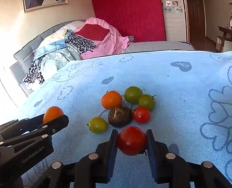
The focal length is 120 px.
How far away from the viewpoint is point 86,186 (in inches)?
1.90

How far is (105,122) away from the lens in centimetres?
19.4

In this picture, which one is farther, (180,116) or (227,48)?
(227,48)

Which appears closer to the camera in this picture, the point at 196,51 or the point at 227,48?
the point at 196,51

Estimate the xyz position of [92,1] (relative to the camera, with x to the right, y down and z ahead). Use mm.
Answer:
(-756, -2635, 2716)

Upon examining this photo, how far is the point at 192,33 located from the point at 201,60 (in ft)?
17.047

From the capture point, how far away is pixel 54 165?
6.4 centimetres

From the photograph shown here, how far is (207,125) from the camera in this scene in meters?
0.146

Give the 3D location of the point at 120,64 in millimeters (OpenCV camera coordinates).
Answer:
(15, -101, 414)

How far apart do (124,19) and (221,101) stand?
125.17 inches

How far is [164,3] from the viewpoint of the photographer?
7.711ft

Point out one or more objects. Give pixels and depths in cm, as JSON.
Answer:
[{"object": "red tomato", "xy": [132, 140], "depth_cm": 10.1}]

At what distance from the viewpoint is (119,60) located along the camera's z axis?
46.2 cm

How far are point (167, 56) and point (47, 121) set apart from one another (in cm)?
41.6

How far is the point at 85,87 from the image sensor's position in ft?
1.095

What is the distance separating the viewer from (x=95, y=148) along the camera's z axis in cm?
17.4

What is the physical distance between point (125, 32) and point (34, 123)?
3190 mm

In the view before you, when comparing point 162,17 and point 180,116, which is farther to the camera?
point 162,17
